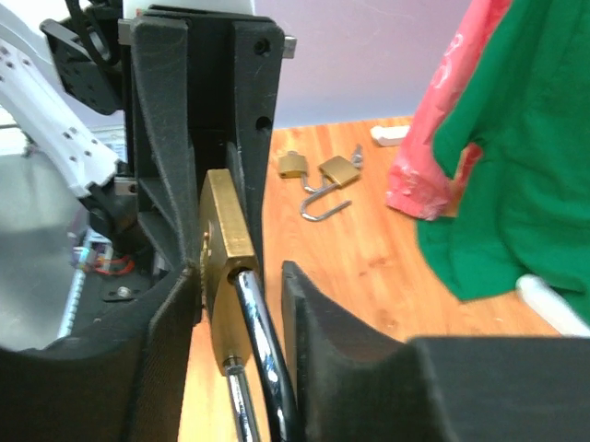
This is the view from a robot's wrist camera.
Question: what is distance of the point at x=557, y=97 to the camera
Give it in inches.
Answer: 15.6 inches.

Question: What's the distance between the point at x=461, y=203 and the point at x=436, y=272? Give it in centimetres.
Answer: 10.0 centimetres.

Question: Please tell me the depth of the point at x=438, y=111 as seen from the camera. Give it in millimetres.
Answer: 506 millimetres.

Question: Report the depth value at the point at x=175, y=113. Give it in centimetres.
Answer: 15.8 centimetres.

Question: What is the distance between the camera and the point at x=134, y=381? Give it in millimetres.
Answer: 69 millimetres.

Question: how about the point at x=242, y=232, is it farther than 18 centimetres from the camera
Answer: No.

